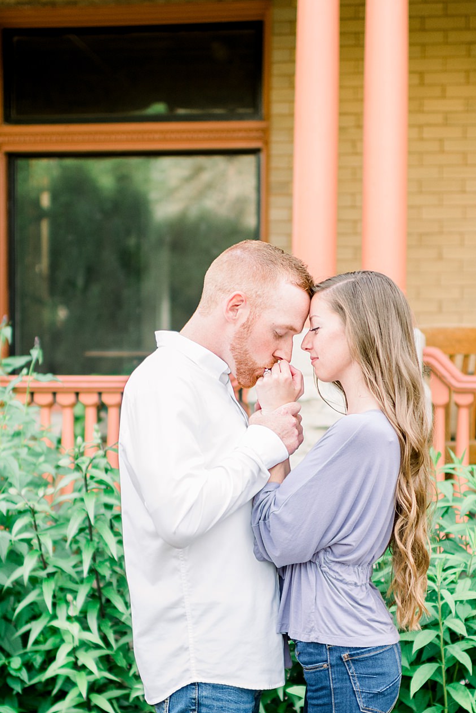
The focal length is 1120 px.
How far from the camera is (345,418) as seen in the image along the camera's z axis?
240 cm

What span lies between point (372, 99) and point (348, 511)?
3.63 meters

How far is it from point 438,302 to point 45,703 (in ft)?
16.5

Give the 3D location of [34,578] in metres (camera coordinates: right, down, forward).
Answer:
(-0.63, 0.68, 3.42)

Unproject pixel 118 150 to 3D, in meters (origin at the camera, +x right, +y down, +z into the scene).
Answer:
(-0.87, -1.49, 8.39)

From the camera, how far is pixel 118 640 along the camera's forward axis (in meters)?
3.48

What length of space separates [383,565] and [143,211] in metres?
5.43

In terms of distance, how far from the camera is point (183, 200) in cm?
837

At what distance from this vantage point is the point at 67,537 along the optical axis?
338 cm

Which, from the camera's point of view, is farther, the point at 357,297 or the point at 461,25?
the point at 461,25

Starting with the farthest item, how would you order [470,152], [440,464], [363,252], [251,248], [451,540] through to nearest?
[470,152] → [363,252] → [440,464] → [451,540] → [251,248]

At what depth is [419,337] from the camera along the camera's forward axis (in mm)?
5246

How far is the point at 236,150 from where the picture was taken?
8270 mm

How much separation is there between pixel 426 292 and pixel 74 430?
3.27 metres

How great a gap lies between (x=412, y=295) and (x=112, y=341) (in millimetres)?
2238

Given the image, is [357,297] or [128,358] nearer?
[357,297]

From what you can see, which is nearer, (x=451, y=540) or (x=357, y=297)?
(x=357, y=297)

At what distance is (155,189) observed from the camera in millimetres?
8405

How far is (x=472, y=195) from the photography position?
7780 millimetres

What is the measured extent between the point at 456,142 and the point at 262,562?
592cm

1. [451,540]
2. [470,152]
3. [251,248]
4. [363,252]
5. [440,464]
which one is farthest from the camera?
[470,152]

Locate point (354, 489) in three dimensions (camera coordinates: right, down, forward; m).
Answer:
(0.24, 0.28, 2.33)

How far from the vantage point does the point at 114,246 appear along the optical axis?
27.8ft
